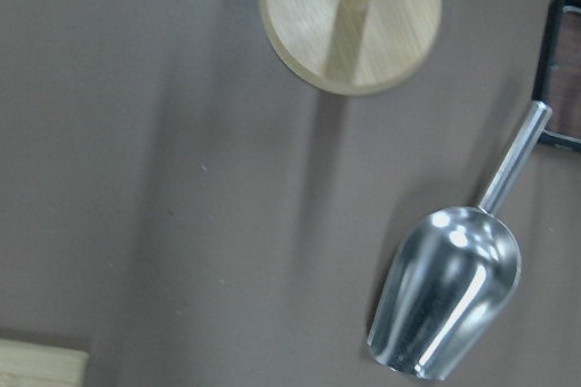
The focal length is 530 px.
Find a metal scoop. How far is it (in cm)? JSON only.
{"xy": [454, 268], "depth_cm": 40.7}
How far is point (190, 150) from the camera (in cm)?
40.9
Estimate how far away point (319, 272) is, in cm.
42.4
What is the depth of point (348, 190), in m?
0.43
